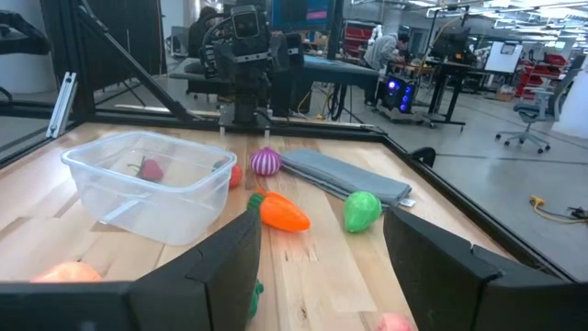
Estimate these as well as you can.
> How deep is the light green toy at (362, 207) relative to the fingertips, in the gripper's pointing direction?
259 mm more.
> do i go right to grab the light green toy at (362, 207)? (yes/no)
yes
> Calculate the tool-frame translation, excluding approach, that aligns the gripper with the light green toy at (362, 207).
The gripper should go 79 mm to the right and 133 mm down.
